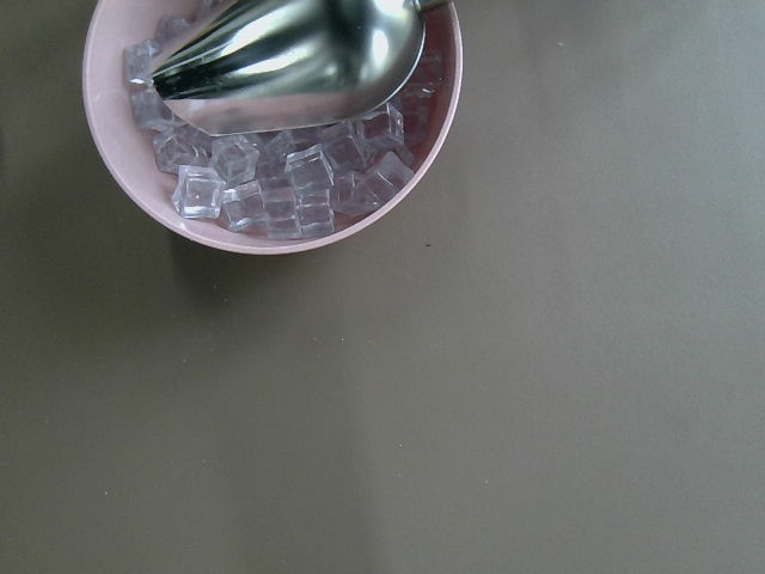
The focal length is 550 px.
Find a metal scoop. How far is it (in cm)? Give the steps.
Position in the image: (267, 65)
Edges: (154, 67), (414, 67)
Apparent size = 414 - 154 = 260 px
Real size ~ 13.9 cm
Depth = focal length * real size / apparent size = 550 * 13.9 / 260 = 29.4 cm
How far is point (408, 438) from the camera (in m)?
0.36
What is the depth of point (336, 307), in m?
0.37
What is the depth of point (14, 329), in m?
0.38
